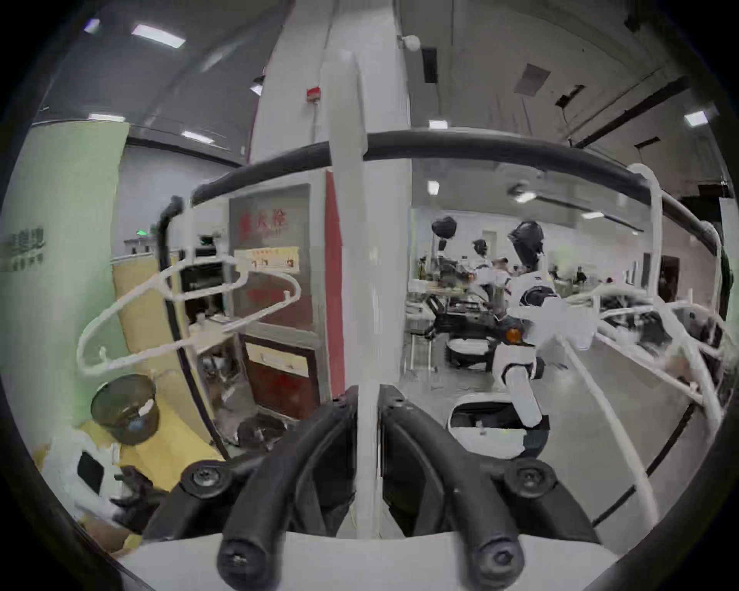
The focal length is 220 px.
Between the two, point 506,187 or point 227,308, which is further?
point 506,187

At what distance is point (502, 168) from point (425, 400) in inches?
206.75

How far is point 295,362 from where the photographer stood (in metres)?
1.097

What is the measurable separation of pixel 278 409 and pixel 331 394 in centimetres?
42.9

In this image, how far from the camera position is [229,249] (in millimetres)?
1032

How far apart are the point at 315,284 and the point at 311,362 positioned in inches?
15.99

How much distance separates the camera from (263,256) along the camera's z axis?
98.8cm

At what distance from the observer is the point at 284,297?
3.322 feet

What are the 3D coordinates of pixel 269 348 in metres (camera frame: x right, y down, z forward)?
(-0.561, 0.292, 1.121)

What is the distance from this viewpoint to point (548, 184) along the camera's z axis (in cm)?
372.3

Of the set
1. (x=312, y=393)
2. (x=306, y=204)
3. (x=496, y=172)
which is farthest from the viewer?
(x=496, y=172)

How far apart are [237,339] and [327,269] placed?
739mm

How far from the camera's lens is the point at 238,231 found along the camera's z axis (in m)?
0.994

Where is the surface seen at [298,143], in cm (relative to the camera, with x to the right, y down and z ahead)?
(-40.9, -87.5, 101.4)

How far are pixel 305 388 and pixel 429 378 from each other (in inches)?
58.19

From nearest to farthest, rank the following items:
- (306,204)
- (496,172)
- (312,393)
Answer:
(306,204)
(312,393)
(496,172)

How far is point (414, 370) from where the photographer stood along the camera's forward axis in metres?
2.323

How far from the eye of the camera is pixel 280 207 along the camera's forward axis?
2.992 ft

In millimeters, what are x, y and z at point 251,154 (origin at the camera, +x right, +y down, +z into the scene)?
(-762, -917, 1091)

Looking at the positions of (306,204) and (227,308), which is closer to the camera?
(306,204)

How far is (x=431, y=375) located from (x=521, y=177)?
503.3 cm

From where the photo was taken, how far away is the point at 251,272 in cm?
102.9

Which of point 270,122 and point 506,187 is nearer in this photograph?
point 270,122
